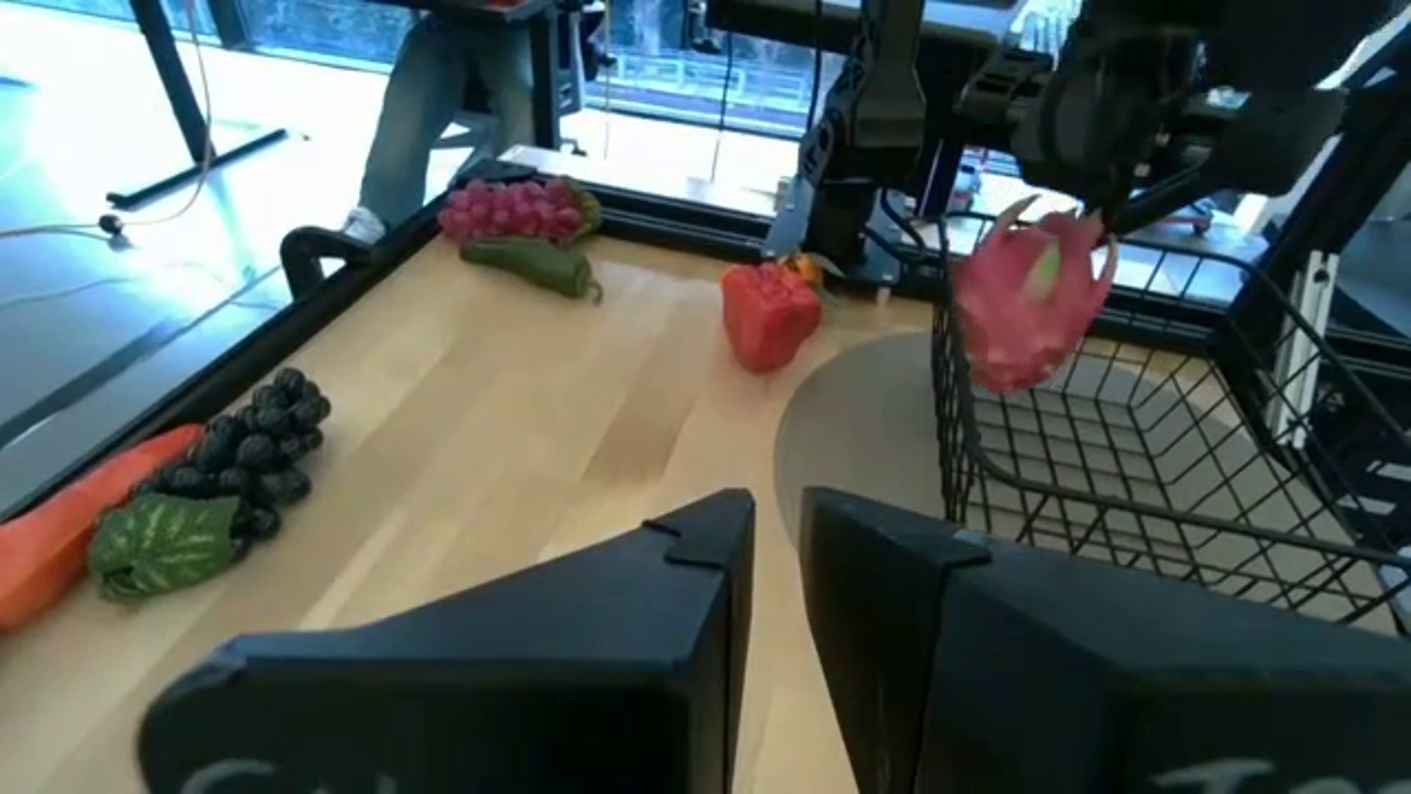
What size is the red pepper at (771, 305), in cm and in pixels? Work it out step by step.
Real span: about 7.8 cm
Edges: (771, 265), (771, 369)
Span in the image = 369 - 265 = 104 px
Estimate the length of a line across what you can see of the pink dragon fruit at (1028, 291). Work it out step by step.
Real span: about 8.4 cm
Edges: (977, 249), (1080, 335)
Span in the image = sqrt((1080 - 977)^2 + (335 - 249)^2) = 134 px
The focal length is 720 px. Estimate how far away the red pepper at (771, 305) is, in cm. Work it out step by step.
Distance = focal length * real span / span in the image = 720 * 7.8 / 104 = 54.0 cm
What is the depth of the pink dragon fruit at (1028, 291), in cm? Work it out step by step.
Distance = focal length * real span / span in the image = 720 * 8.4 / 134 = 45.1 cm
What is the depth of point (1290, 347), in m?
0.56
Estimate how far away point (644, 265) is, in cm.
66.9
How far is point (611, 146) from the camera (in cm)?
291.7
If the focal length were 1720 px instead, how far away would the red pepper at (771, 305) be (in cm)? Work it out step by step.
Distance = focal length * real span / span in the image = 1720 * 7.8 / 104 = 129.0 cm
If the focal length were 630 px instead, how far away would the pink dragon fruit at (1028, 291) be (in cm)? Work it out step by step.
Distance = focal length * real span / span in the image = 630 * 8.4 / 134 = 39.5 cm
